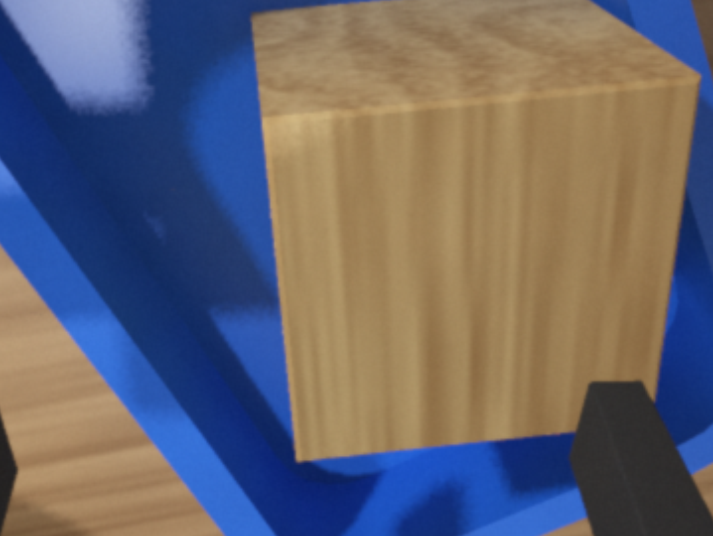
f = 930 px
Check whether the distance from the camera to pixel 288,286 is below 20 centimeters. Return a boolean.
true
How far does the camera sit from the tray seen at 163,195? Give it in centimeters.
16.1
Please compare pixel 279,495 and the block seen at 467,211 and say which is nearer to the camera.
block seen at 467,211
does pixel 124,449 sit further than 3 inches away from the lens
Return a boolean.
true
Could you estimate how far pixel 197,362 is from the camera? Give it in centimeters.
17.1
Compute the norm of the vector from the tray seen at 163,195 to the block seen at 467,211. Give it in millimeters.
68
